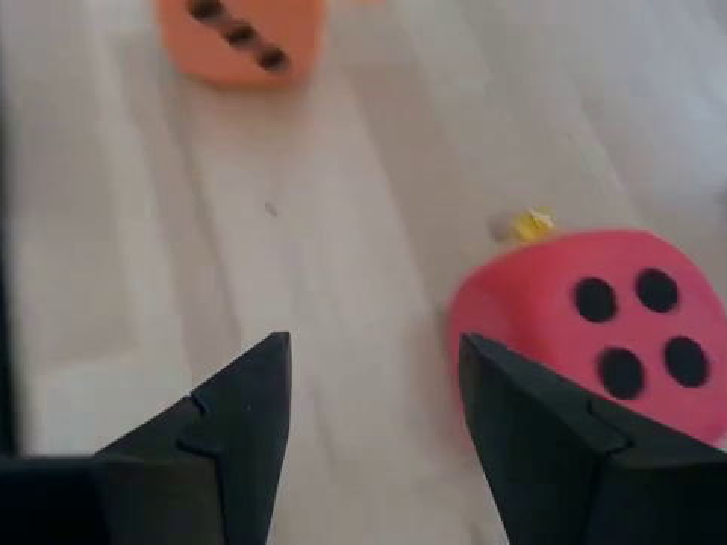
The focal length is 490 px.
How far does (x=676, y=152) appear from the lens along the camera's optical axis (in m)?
0.317

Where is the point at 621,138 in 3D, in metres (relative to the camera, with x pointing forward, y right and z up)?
(0.313, 0.160, 0.083)

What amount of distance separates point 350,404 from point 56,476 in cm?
20.1

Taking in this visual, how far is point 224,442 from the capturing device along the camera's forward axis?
5.9cm

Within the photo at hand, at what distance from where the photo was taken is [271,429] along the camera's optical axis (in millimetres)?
82

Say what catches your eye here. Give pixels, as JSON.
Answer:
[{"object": "red die", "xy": [603, 333]}]

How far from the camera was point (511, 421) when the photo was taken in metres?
0.085

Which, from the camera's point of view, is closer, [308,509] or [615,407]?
[615,407]

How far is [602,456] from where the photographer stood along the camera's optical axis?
62 mm

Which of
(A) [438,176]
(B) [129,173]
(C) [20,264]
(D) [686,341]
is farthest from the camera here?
(A) [438,176]

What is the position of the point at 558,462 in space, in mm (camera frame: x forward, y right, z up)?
(72, 28, -27)

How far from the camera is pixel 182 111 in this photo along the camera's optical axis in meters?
0.265

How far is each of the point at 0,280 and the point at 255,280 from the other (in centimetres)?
11.7

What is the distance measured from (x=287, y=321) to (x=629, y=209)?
0.209 m

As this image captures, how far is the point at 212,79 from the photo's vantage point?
0.262 meters

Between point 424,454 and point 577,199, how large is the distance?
0.170 metres

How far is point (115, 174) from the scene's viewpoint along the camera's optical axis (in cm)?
24.6

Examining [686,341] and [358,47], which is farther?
[358,47]
